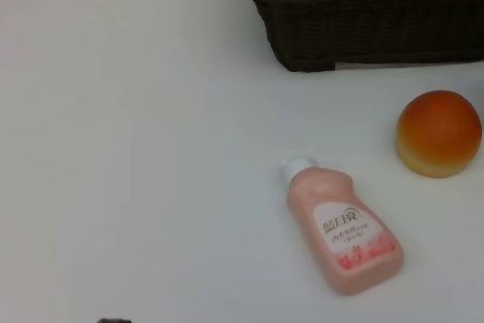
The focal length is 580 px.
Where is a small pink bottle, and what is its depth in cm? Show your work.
Location: (343, 242)
Edges: (306, 238), (365, 205)
Size in pixels = sqrt((365 - 306)^2 + (238 - 205)^2) = 68 px
Physical size: about 5.0 cm
Depth = focal length * physical size / size in pixels = 580 * 5.0 / 68 = 42.6 cm
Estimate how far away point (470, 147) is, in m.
0.455
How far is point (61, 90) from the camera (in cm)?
52.9
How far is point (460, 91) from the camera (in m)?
0.535
